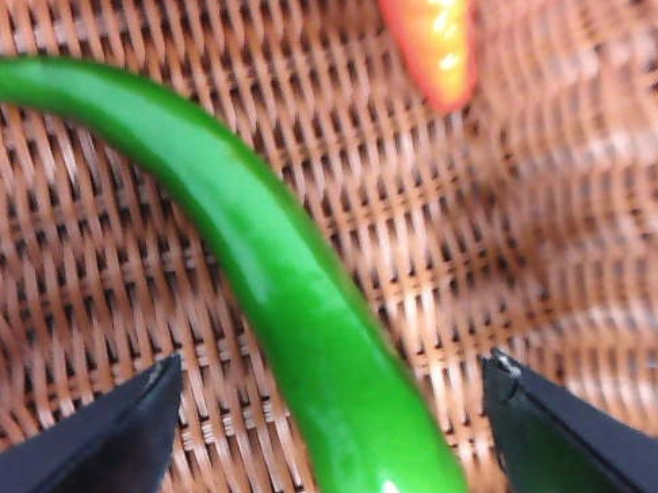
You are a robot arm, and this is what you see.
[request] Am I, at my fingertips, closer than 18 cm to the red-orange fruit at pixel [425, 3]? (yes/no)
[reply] yes
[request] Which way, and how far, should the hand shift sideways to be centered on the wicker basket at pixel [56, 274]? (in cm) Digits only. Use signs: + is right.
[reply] -7.5
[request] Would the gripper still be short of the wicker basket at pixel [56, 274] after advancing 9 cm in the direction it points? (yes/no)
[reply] no
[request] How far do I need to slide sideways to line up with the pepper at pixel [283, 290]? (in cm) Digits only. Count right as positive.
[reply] -1.2
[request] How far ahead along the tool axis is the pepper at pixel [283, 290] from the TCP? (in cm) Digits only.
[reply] 1.3
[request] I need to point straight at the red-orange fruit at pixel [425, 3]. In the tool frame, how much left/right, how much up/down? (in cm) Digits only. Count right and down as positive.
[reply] [2.3, -7.5]
